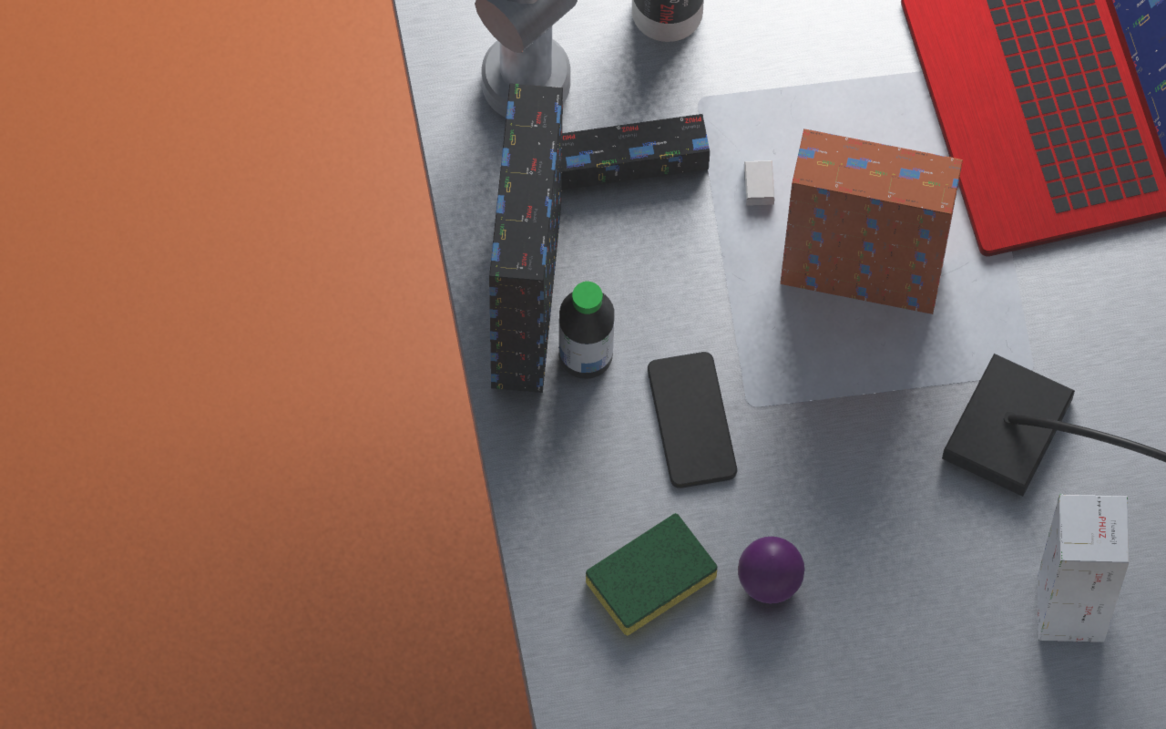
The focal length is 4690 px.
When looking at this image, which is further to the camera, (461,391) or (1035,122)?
(461,391)

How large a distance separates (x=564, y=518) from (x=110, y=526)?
34.10 inches

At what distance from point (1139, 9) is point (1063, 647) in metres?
0.705

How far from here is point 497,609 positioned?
5371 mm

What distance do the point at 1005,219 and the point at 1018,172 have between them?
5.6cm

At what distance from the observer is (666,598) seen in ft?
15.278

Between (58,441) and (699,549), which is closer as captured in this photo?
(699,549)

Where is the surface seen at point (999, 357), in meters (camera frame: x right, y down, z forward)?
(0.424, -0.007, 4.769)

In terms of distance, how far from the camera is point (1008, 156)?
4880 mm

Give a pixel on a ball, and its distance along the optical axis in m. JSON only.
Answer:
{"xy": [771, 569], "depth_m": 4.631}

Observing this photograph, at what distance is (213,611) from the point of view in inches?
211.24

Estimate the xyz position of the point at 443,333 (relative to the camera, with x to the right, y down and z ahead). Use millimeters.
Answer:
(-164, -36, 5512)

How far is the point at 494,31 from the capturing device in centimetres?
477.0

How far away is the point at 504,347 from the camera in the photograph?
468.3cm

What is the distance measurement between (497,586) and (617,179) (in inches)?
27.25

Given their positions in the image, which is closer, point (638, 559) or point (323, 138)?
point (638, 559)

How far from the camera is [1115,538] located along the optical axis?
4488 mm

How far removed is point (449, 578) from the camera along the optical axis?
5.386 m
